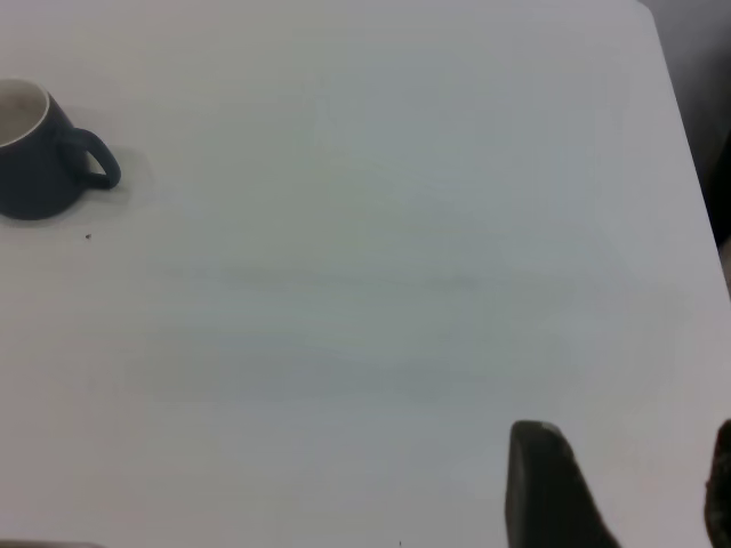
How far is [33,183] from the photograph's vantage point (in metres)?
0.544

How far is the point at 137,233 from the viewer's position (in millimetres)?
575

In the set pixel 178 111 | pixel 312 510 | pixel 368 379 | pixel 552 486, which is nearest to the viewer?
pixel 552 486

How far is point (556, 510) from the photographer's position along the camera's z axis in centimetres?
9.4

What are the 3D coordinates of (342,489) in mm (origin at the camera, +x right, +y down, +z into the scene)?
(-11, 139, 463)

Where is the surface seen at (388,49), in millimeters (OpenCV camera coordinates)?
(29, -228, 689)

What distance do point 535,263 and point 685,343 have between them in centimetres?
12.3

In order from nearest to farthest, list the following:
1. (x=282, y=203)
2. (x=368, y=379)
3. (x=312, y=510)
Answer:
(x=312, y=510) → (x=368, y=379) → (x=282, y=203)

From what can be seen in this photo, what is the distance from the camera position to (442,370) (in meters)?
0.507

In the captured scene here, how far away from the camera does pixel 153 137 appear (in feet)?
2.073

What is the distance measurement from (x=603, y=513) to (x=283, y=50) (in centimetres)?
50.4

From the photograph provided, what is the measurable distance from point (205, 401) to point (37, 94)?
274mm

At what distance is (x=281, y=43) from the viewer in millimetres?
696

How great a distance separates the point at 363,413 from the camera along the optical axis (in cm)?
49.0

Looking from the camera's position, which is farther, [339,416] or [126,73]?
[126,73]

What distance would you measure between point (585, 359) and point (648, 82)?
30.5 centimetres

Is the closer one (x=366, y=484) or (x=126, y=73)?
(x=366, y=484)

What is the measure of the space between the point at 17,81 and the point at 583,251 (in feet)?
1.518

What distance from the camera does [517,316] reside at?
20.84 inches

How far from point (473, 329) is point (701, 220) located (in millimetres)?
218

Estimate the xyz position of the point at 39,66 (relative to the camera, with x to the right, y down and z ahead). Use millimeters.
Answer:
(-311, -208, 681)

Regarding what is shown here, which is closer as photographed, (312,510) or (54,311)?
(312,510)

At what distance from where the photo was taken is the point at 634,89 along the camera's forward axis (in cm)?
65.5
